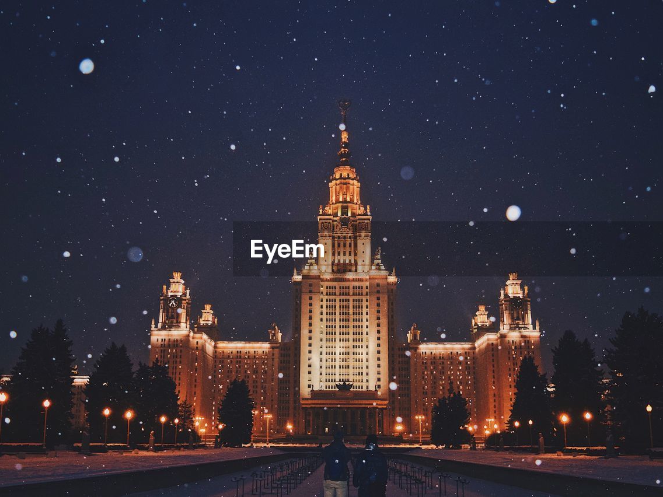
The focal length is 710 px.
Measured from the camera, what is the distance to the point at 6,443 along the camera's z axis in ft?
197

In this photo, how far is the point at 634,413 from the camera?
58.3 meters

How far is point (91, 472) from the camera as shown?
30.3 metres

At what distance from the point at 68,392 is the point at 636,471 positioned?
178 ft

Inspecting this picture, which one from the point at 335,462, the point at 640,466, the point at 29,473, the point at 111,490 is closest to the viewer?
the point at 335,462

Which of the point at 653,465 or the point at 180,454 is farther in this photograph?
the point at 180,454

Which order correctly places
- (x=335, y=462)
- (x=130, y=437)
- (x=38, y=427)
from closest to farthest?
(x=335, y=462) → (x=38, y=427) → (x=130, y=437)

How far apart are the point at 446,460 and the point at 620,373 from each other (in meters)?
21.4

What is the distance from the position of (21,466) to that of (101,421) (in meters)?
45.3

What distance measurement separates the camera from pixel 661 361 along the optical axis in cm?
5797

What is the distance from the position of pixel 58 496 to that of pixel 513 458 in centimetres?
4241

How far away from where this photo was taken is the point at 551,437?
259 ft

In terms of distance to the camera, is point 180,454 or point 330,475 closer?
point 330,475

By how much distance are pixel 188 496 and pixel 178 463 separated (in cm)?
1462

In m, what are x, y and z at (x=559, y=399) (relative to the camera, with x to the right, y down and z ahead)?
(24.04, 15.85, 74.56)

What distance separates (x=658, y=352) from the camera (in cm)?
5828

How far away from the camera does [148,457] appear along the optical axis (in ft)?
179

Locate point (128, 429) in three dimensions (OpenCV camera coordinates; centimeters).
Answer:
(-2000, 1781, 7077)

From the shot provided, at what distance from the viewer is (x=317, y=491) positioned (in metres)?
32.6

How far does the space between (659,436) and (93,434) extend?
57.1 meters

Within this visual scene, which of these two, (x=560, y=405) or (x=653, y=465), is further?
(x=560, y=405)

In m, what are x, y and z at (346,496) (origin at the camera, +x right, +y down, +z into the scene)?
(0.42, 6.95, 20.00)

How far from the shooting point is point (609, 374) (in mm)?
64595
